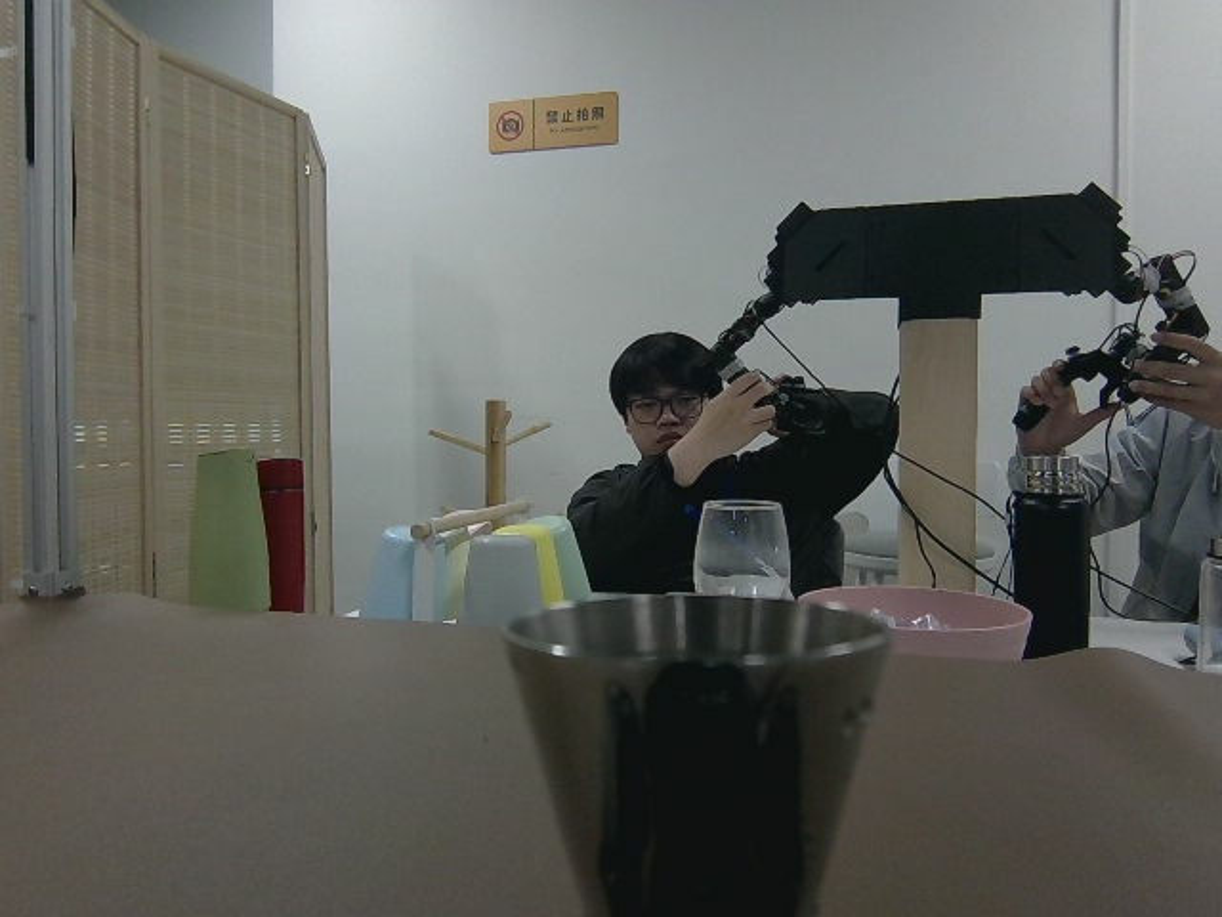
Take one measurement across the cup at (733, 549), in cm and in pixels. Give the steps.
Actual size ≈ 7.2 cm
Opposite edges: (695, 549), (787, 549)
Size in the image = 787 − 695 = 92 px
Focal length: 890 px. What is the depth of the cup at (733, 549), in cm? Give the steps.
Depth = focal length × actual size / size in the image = 890 × 7.2 / 92 = 69.7 cm
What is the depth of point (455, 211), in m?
2.679
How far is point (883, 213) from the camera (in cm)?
115.5
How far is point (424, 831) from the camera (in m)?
0.339
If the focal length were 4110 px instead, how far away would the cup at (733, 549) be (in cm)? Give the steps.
Depth = focal length × actual size / size in the image = 4110 × 7.2 / 92 = 321.7 cm
